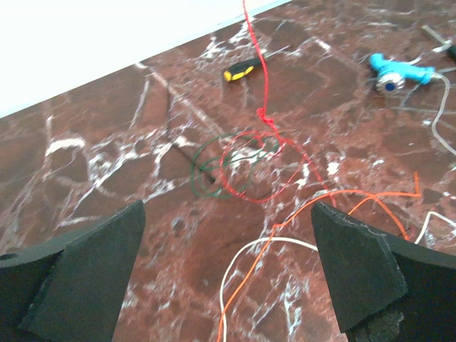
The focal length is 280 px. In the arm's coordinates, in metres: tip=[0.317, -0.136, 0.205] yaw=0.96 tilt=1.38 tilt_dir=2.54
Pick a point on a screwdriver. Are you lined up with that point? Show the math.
Screwdriver: at (238, 70)
Going straight down, the gripper lands at: (232, 270)
Error right in the image ≈ 0.015 m
Error up in the image ≈ 0.320 m
Image right, in the arm's axes = (cos(yaw), sin(yaw)) = (cos(0.96), sin(0.96)) = (0.574, 0.819)
Image up, in the arm's axes = (-sin(yaw), cos(yaw)) = (-0.819, 0.574)
Move = error right × image right + error up × image up = 0.015 × (0.574, 0.819) + 0.320 × (-0.819, 0.574) = (-0.253, 0.196) m
New position = tip + move = (0.317, -0.136) + (-0.253, 0.196) = (0.064, 0.060) m
Distance to move = √((-0.253)² + 0.196²) = 0.320 m
Lined up (within 0.02 m)? 0.320 ≥ 0.02, so no
